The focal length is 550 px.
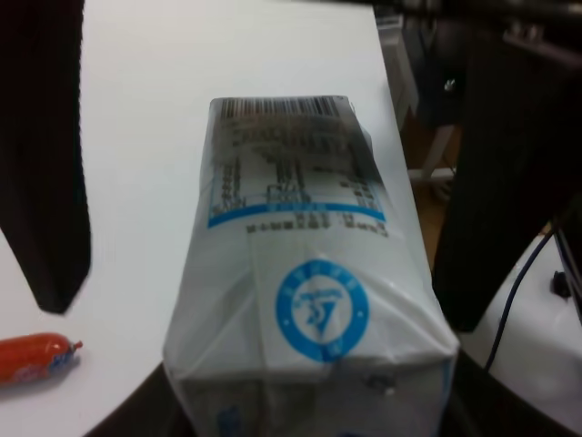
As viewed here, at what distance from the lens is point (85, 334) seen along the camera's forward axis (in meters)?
0.374

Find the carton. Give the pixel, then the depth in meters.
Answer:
(301,273), 0.082 meters

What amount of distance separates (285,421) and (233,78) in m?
0.447

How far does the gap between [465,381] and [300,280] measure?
29mm

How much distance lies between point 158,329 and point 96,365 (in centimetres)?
4.4

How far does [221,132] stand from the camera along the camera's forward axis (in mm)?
120

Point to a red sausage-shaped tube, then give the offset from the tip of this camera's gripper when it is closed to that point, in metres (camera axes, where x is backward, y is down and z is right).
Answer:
[32, 354], offset (-0.210, 0.052, -0.158)

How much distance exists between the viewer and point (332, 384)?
0.250 ft

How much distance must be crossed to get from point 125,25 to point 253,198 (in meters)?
0.494

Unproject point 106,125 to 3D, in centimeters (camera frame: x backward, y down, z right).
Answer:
(-46.8, -7.9, -15.7)

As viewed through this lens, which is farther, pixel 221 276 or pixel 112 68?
pixel 112 68

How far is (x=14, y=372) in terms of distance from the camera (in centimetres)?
33.0

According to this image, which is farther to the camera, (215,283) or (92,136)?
(92,136)

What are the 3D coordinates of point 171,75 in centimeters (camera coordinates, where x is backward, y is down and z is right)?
(-49.8, -12.9, -10.9)

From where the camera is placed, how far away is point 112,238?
41.1cm

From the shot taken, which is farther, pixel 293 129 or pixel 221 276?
pixel 293 129

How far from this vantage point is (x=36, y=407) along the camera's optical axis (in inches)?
13.90

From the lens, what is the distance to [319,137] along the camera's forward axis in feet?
0.376

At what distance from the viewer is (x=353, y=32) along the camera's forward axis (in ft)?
1.718
